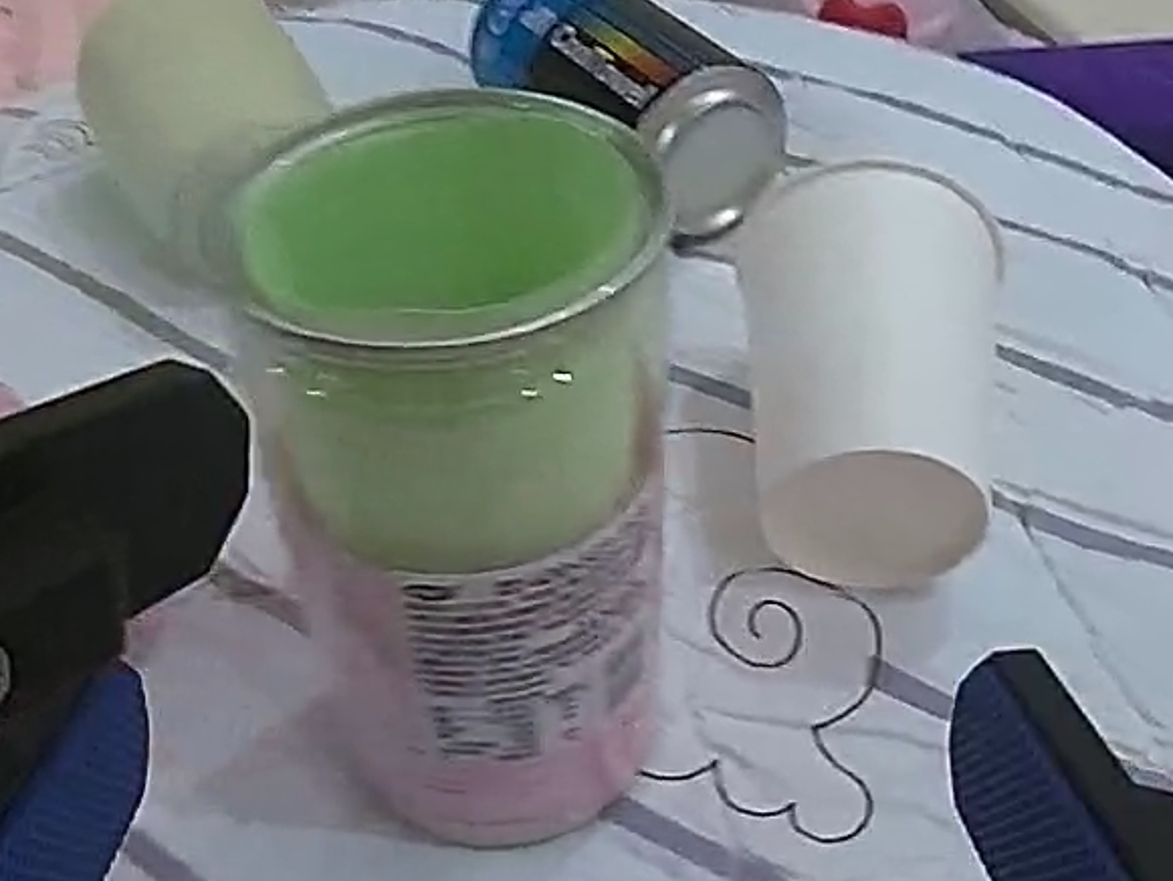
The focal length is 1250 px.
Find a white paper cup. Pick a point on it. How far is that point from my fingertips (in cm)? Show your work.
Where the fingertips would meet: at (551, 688), depth: about 12.9 cm
White paper cup: at (873, 265), depth: about 28.7 cm
Forward = object depth - fingertip depth = 28.7 - 12.9 = 15.8 cm
Right of the fingertips: about 7.7 cm
Down from the fingertips: about -5.5 cm
Total distance = sqrt(forward^2 + right^2 + down^2) = sqrt(15.8^2 + 7.7^2 + (-5.5)^2) = 18.4 cm
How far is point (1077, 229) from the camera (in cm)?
40.4
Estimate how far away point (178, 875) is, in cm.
22.6
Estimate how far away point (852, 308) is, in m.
0.281
